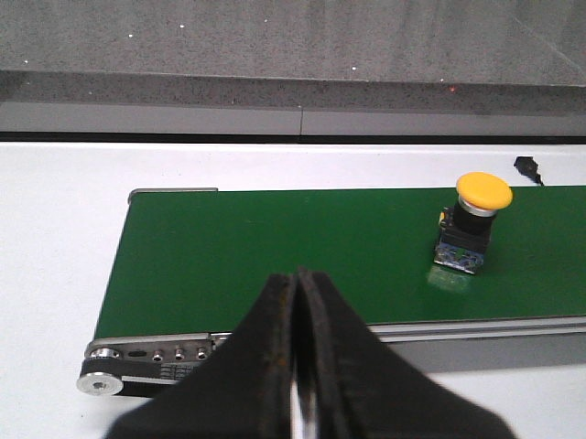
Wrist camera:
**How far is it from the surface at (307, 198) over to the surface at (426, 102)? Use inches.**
10.1 in

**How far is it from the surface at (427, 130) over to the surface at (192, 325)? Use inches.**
17.3 in

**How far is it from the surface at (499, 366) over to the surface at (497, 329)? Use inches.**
2.4 in

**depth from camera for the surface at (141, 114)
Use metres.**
0.567 m

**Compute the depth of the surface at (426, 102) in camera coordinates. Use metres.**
0.580 m

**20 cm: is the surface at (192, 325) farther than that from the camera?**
Yes

